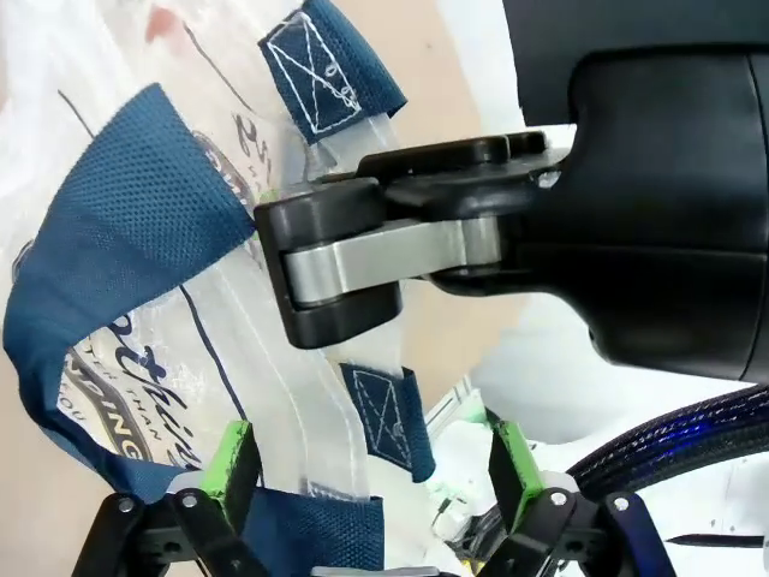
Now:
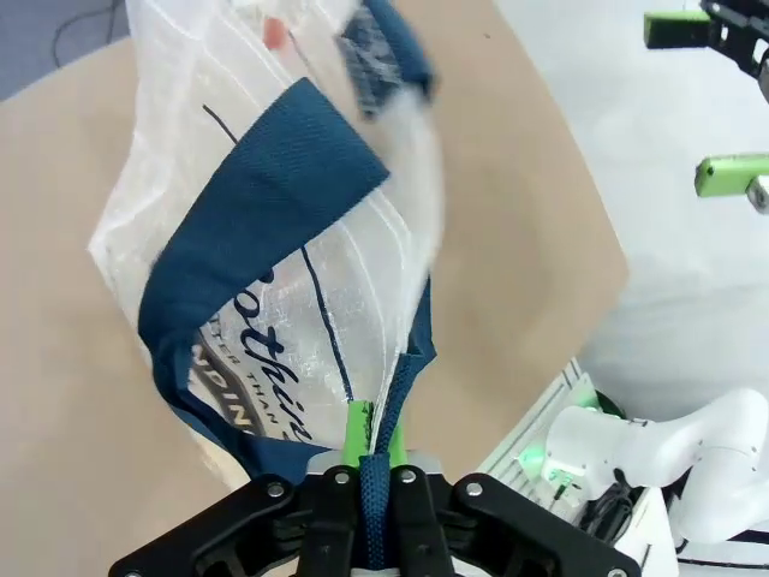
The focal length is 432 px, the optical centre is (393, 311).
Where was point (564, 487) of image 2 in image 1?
[448, 500]
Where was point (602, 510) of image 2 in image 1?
[486, 526]
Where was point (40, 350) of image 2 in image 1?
out of view
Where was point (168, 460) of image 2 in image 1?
[46, 444]
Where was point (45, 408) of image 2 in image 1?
out of view
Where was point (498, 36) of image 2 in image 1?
[438, 46]
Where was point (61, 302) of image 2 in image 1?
out of view
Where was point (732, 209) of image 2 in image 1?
hidden
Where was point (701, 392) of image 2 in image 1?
[588, 418]
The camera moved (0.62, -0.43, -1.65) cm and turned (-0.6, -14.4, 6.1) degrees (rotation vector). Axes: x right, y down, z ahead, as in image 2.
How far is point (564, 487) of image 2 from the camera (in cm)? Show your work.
In image 1: (448, 500)
Lens distortion: too large to triangulate
Depth by eye ~ 73.4 cm
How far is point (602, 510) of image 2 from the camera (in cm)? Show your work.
In image 1: (486, 526)
Lens distortion: too large to triangulate
Depth by eye ~ 81.6 cm
